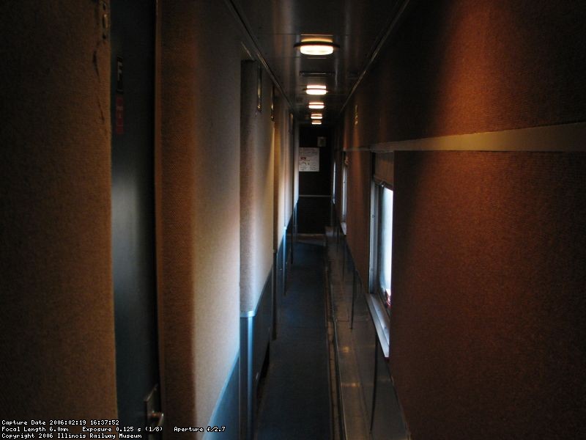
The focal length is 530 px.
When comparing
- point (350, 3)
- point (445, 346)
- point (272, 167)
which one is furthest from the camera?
point (272, 167)

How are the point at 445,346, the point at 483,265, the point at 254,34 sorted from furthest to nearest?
the point at 254,34 > the point at 445,346 > the point at 483,265

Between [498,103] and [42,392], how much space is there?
0.99m

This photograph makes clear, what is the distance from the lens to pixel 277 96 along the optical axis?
5.09 m

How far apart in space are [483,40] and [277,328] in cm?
479

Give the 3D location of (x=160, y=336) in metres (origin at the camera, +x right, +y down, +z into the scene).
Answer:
(-0.41, 0.36, 1.63)

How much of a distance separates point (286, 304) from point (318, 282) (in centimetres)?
128

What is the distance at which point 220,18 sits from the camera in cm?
203

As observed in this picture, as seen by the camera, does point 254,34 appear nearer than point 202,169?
No

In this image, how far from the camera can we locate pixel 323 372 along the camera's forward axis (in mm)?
4766

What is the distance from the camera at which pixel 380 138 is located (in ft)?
10.4

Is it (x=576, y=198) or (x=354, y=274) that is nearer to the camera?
(x=576, y=198)

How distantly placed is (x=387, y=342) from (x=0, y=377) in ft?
7.95

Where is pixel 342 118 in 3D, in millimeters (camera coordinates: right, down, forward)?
(746, -1531, 7953)

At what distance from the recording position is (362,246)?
436cm

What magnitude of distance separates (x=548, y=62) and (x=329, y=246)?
8305 mm

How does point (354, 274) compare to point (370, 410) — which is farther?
point (354, 274)

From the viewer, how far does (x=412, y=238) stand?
2.08 metres

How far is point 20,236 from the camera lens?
26.2 inches

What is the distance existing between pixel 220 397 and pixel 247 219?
1.39m

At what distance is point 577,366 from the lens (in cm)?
78

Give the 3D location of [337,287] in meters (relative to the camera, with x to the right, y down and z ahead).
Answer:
(0.55, 0.83, 6.49)

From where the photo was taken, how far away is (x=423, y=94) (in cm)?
189
